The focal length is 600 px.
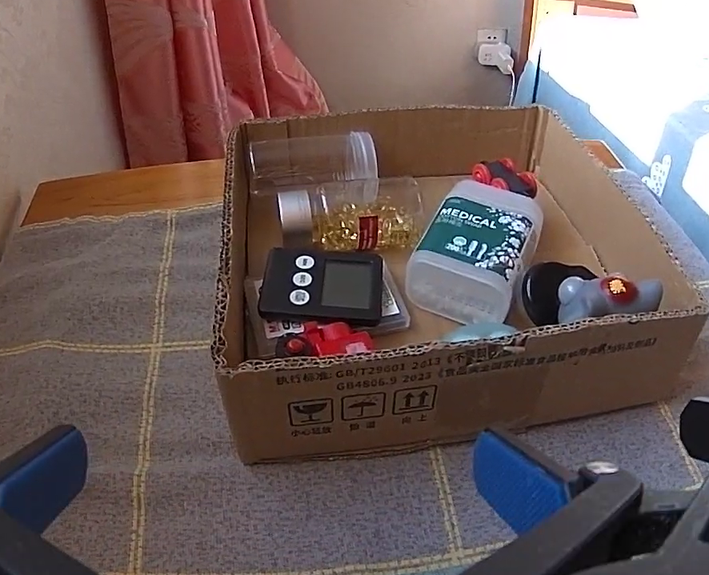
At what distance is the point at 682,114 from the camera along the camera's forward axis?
893 millimetres

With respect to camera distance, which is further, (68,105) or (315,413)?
(68,105)

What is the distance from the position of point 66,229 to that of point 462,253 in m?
0.305

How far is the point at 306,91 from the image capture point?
4.173 feet

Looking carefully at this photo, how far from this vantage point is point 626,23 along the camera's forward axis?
121.1 cm

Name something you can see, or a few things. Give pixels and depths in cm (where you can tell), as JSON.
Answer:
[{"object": "white MEDICAL bottle", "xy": [475, 252], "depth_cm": 33.2}, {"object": "empty clear jar", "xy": [310, 154]}, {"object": "cardboard box", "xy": [447, 401], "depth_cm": 28.0}, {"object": "grey toy", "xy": [607, 297], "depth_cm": 27.4}, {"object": "low wooden stand", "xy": [120, 185], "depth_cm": 49.5}, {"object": "cloth", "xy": [96, 345], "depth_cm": 34.8}]

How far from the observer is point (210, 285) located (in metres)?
0.396

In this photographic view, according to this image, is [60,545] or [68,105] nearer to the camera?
[60,545]

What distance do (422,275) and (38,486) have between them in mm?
262

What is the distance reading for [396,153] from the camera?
465 millimetres

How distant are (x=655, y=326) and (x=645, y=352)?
18mm

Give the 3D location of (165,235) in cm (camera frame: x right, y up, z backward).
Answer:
(-14.2, 3.9, -43.2)

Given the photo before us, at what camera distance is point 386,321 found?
13.33 inches

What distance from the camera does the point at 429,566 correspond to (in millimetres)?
256

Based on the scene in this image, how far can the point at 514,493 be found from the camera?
0.384 feet

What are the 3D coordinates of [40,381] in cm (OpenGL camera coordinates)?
(-18.4, -5.6, -31.4)

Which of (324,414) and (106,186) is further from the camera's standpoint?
(106,186)

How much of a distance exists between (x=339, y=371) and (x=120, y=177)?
0.352 metres
